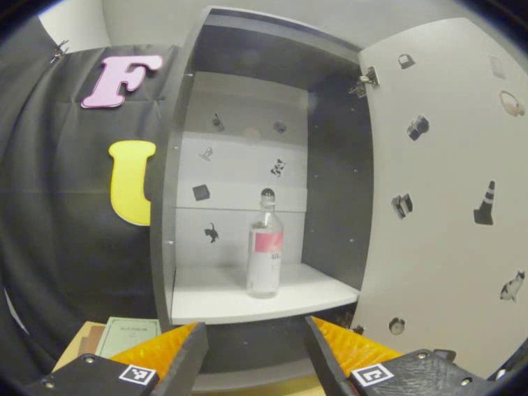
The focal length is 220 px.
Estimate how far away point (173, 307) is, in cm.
31.4
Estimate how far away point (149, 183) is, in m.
0.658
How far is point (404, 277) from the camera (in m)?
0.289
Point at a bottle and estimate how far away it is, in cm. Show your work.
Position in the image: (267, 231)
Edge pixels: (248, 241), (282, 244)
Apparent size = sqrt((282 - 248)^2 + (244 - 241)^2) = 34 px
Real size: about 5.8 cm
Distance from the camera = focal length * real size / apparent size = 220 * 5.8 / 34 = 37.5 cm
